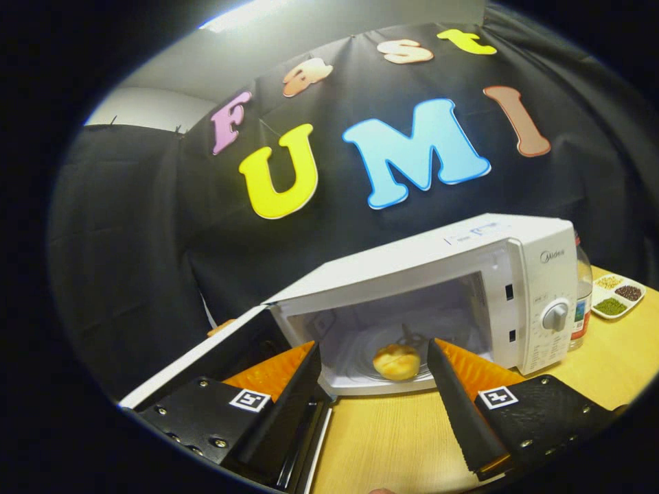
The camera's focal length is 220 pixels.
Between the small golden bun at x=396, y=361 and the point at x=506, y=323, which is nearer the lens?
The point at x=506, y=323, by the look of it.

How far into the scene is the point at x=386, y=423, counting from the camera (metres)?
It's about 0.213 metres away.

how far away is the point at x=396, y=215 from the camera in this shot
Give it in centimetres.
Roughly 56.7 centimetres.

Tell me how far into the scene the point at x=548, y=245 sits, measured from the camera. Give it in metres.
0.131 metres or so.

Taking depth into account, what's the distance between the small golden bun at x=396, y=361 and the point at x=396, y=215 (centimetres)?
Approximately 42.3 centimetres.

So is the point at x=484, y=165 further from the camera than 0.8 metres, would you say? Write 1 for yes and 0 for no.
0

